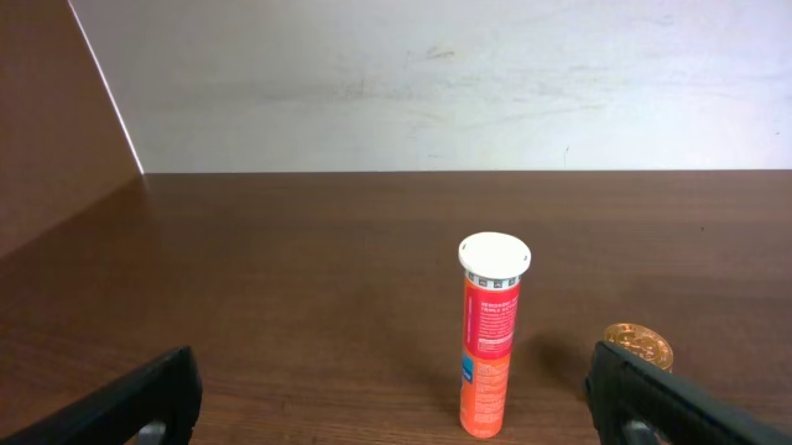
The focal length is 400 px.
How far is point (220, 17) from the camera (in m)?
0.560
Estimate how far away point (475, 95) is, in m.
0.564
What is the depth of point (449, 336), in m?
0.331
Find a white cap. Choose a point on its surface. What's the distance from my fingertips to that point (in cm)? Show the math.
Where the fingertips would meet: pixel (393, 365), depth ≈ 9.5 cm
White cap: pixel (493, 252), depth ≈ 18.9 cm
Forward = object depth − fingertip depth = 18.9 − 9.5 = 9.4 cm
Right of the fingertips ≈ 4.6 cm
Down from the fingertips ≈ -2.0 cm
Straight-line distance = √(forward² + right² + down²) = √(9.4² + 4.6² + (-2.0)²) = 10.7 cm
